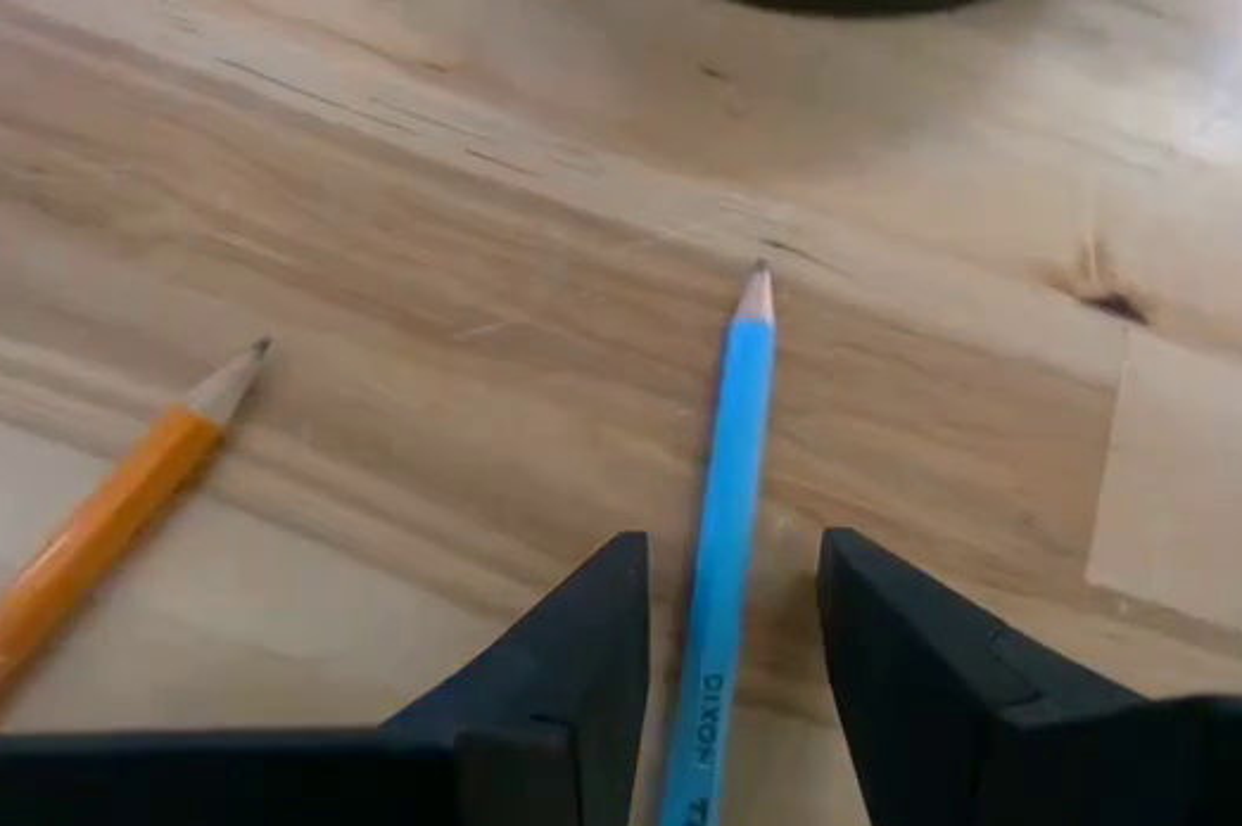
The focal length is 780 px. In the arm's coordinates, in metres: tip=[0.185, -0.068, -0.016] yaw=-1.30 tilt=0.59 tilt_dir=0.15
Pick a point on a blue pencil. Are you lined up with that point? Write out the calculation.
Blue pencil: pixel (737, 404)
Where the gripper would land: (731, 563)
Gap right in the picture ≈ 0.001 m
Gap up in the picture ≈ 0.023 m
Picture right, in the arm's axes = (cos(yaw), sin(yaw)) = (cos(-1.30), sin(-1.30)) = (0.267, -0.964)
Picture up, in the arm's axes = (-sin(yaw), cos(yaw)) = (0.964, 0.267)
Move = gap right · picture right + gap up · picture up = 0.001 · (0.267, -0.964) + 0.023 · (0.964, 0.267) = (0.022, 0.005) m
Goal = tip + move = (0.185, -0.068) + (0.022, 0.005) = (0.207, -0.063) m
Distance to move = √(0.022² + 0.005²) = 0.023 m
Lined up (within 0.02 m)? 0.023 ≥ 0.02, so no
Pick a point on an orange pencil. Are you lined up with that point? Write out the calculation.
Orange pencil: pixel (77, 558)
Where the gripper would land: (731, 563)
Gap right in the picture ≈ -0.088 m
Gap up in the picture ≈ 0.000 m
Picture right, in the arm's axes = (cos(yaw), sin(yaw)) = (cos(-1.30), sin(-1.30)) = (0.267, -0.964)
Picture up, in the arm's axes = (-sin(yaw), cos(yaw)) = (0.964, 0.267)
Move = gap right · picture right + gap up · picture up = -0.088 · (0.267, -0.964) + 0.000 · (0.964, 0.267) = (-0.023, 0.085) m
Goal = tip + move = (0.185, -0.068) + (-0.023, 0.085) = (0.162, 0.017) m
Distance to move = √((-0.023)² + 0.085²) = 0.088 m
Lined up (within 0.02 m)? 0.088 ≥ 0.02, so no
